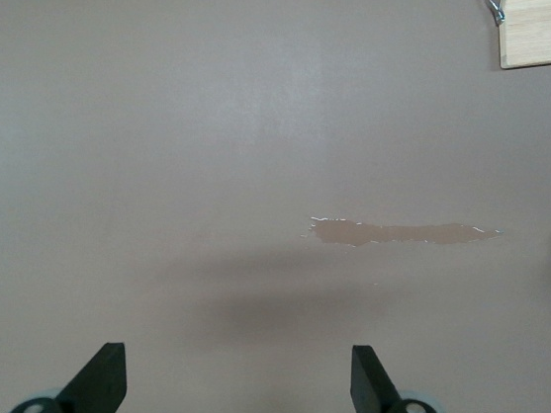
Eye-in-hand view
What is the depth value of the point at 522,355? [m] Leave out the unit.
0.595

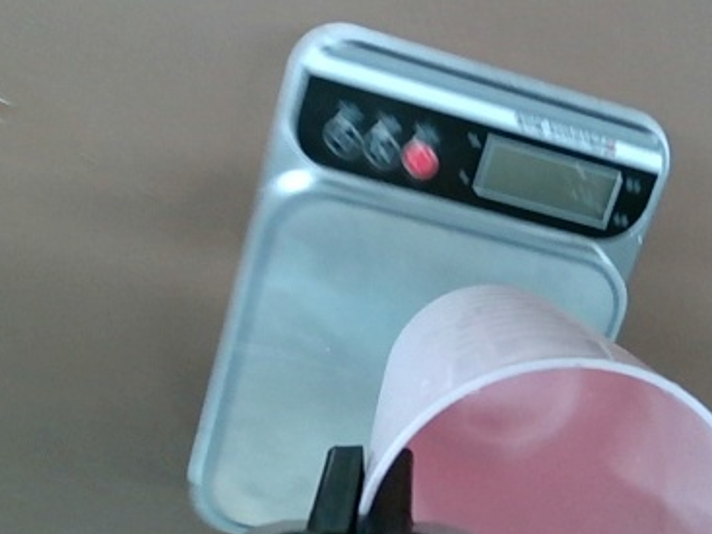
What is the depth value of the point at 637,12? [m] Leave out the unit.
0.275

